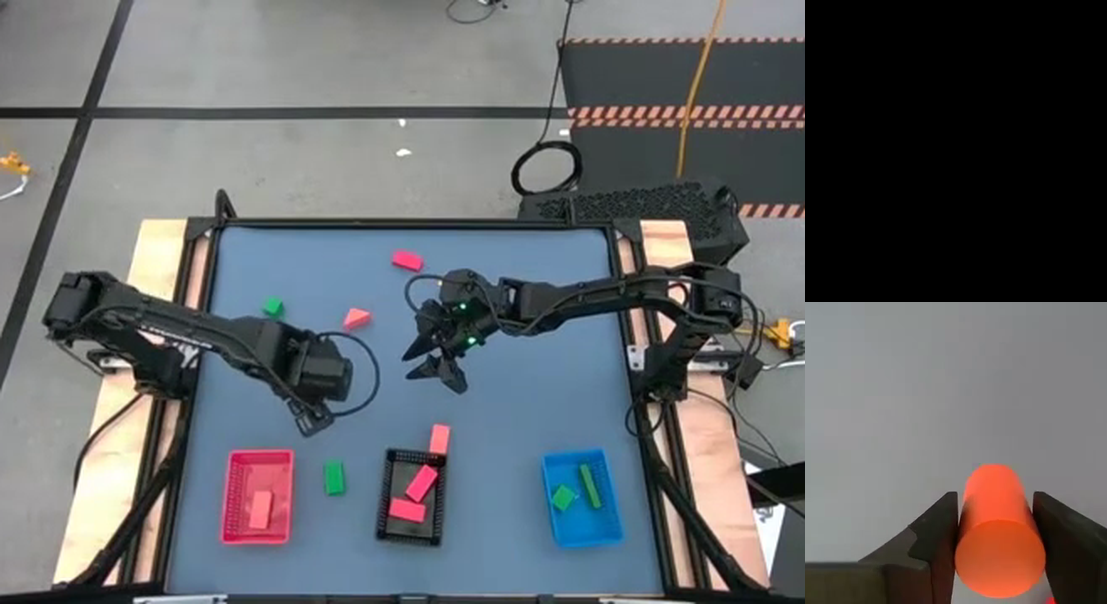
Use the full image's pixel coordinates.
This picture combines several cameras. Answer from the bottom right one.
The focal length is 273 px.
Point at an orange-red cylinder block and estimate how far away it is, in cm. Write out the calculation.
Position in the image: (993, 533)
Opposite edges: (960, 525), (1039, 537)
Apparent size = √((1039 - 960)² + (537 - 525)²) = 80 px
True size ≈ 2.4 cm
Distance from the camera = focal length × true size / apparent size = 273 × 2.4 / 80 = 8.2 cm
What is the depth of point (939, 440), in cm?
21.4
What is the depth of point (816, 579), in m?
0.036
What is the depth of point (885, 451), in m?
0.218
